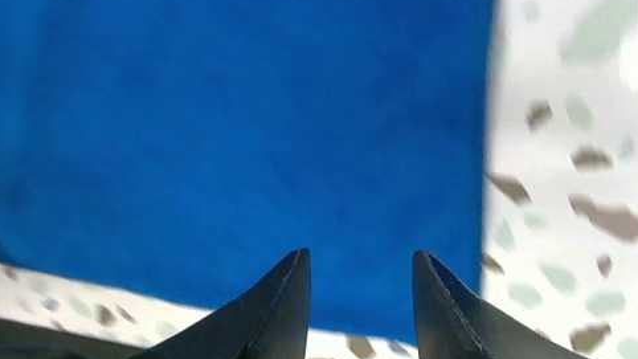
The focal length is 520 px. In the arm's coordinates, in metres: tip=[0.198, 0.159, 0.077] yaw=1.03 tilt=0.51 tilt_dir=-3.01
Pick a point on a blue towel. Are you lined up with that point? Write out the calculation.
Blue towel: pixel (200, 77)
Spot straight below the gripper: (419, 168)
Gap right in the picture ≈ -0.094 m
Gap up in the picture ≈ 0.030 m
Picture right, in the arm's axes = (cos(yaw), sin(yaw)) = (cos(1.03), sin(1.03)) = (0.515, 0.857)
Picture up, in the arm's axes = (-sin(yaw), cos(yaw)) = (-0.857, 0.515)
Move = gap right * picture right + gap up * picture up = -0.094 * (0.515, 0.857) + 0.030 * (-0.857, 0.515) = (-0.074, -0.065) m
Goal = tip + move = (0.198, 0.159) + (-0.074, -0.065) = (0.124, 0.094) m
Length of the move = sqrt((-0.074)^2 + (-0.065)^2) = 0.098 m
Lined up (within 0.02 m)? 0.098 >= 0.02, so no
